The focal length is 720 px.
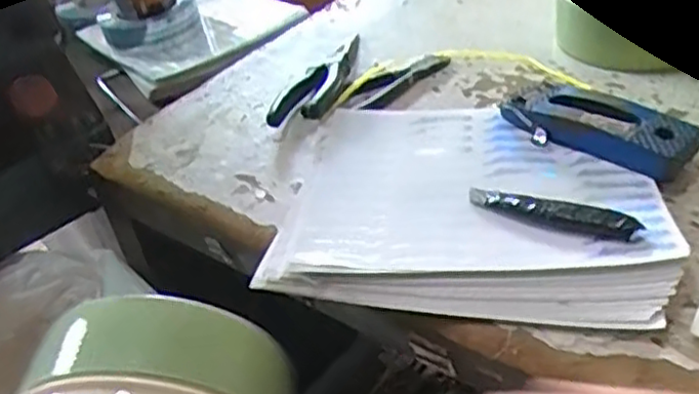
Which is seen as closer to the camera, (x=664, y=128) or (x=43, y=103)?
(x=664, y=128)

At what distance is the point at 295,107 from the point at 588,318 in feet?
1.03

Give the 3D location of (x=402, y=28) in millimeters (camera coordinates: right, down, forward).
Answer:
(54, -174, 740)

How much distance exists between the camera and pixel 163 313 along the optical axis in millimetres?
436

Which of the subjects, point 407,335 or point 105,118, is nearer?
point 407,335

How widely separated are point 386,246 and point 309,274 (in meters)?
0.05

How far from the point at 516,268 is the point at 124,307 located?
0.23m

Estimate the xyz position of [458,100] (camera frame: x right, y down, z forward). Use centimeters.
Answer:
(9.5, -8.4, 62.2)

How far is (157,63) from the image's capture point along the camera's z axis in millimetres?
807

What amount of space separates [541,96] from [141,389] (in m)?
0.35

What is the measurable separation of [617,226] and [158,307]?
279mm

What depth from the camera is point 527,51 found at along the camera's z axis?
0.67 metres

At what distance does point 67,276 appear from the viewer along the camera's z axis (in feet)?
2.15

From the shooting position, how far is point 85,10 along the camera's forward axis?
38.26 inches

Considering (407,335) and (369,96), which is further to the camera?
(369,96)

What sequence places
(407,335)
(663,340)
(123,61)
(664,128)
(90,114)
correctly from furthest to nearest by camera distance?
(123,61) > (90,114) > (664,128) > (407,335) > (663,340)

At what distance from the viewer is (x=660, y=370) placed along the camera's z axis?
0.37m

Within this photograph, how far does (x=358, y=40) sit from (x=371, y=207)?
0.963ft

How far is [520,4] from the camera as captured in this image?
767 mm

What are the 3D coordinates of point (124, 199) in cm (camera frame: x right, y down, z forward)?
(-18.6, 0.2, 59.2)

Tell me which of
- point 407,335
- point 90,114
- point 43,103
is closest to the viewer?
point 407,335

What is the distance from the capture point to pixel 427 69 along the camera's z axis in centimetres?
65.9

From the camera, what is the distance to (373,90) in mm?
630
